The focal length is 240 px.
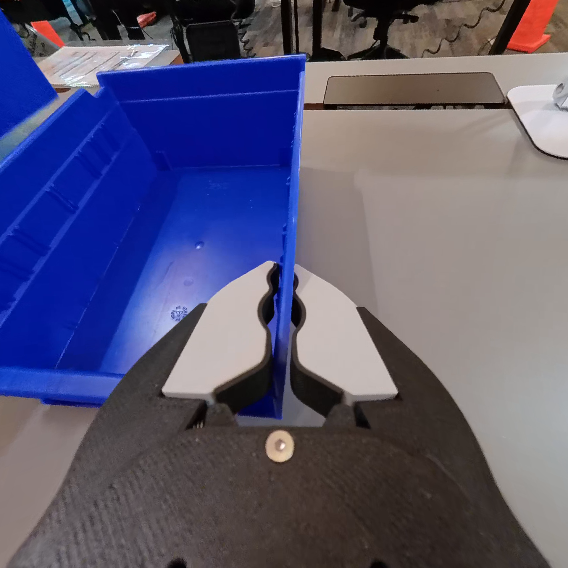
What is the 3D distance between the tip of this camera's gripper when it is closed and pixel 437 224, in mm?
187

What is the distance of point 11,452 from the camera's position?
169 mm

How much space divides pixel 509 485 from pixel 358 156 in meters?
0.326

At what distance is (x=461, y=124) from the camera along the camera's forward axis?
1.039 feet

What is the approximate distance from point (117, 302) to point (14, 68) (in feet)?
1.112

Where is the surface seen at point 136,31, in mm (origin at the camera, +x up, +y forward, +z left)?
(1697, 1602, 993)

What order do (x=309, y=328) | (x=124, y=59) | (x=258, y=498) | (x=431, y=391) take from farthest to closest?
(x=124, y=59)
(x=309, y=328)
(x=431, y=391)
(x=258, y=498)

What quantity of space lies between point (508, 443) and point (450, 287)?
11.1cm

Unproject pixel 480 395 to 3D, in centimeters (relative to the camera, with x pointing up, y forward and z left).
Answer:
(-7.6, 16.2, -13.3)

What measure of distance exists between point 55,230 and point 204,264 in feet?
0.387

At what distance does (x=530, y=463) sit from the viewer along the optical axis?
0.466 ft

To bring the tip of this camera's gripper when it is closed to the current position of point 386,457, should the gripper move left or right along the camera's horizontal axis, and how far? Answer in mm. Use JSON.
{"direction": "right", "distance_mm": 22}

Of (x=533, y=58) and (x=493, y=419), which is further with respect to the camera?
(x=533, y=58)

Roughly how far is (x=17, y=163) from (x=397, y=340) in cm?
27.1

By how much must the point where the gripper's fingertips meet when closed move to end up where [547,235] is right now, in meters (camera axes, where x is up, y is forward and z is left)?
(0.035, 0.075, -0.244)

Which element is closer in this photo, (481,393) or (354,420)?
(354,420)

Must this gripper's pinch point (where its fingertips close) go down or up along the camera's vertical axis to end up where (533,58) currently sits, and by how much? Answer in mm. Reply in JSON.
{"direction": "up", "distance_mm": 357}

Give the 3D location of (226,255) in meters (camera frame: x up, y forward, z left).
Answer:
(0.028, 0.235, 0.057)

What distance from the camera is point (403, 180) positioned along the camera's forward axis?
0.273 metres

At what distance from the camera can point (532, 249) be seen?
8.41 inches

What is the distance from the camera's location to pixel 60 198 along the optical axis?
0.197 meters

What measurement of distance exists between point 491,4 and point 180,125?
413.5 cm

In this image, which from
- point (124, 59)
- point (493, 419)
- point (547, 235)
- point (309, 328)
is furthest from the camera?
point (124, 59)

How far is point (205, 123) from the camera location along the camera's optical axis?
268 millimetres

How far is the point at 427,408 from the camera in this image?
0.061 meters

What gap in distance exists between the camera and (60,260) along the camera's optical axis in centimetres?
19.6

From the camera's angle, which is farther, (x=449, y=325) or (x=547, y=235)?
(x=547, y=235)
